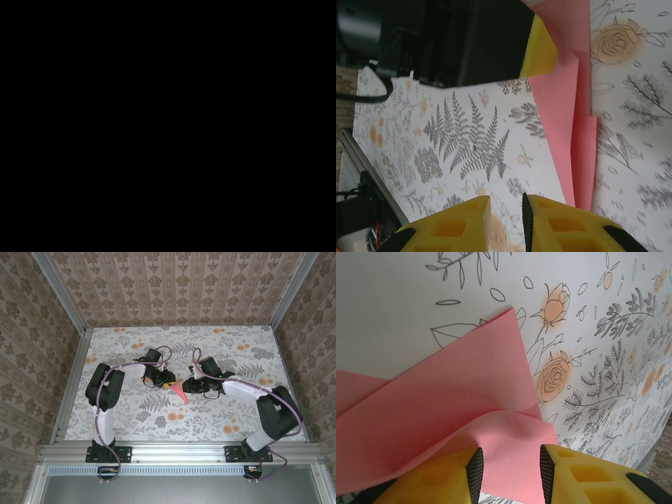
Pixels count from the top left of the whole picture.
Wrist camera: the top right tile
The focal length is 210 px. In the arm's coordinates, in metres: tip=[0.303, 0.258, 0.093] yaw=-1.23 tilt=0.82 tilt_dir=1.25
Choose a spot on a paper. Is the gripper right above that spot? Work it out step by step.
Paper: at (561, 115)
Where the gripper would land: (574, 174)
Gap right in the picture ≈ -0.009 m
Gap up in the picture ≈ 0.044 m
Picture right, in the arm's axes = (cos(yaw), sin(yaw)) = (cos(-1.23), sin(-1.23)) = (0.334, -0.942)
Picture up, in the arm's axes = (-sin(yaw), cos(yaw)) = (0.942, 0.334)
Move = gap right × picture right + gap up × picture up = -0.009 × (0.334, -0.942) + 0.044 × (0.942, 0.334) = (0.038, 0.023) m
New position = tip + move = (0.303, 0.258) + (0.038, 0.023) = (0.341, 0.281) m
Distance to move = √(0.038² + 0.023²) = 0.044 m
Lined up (within 0.02 m)? 0.044 ≥ 0.02, so no
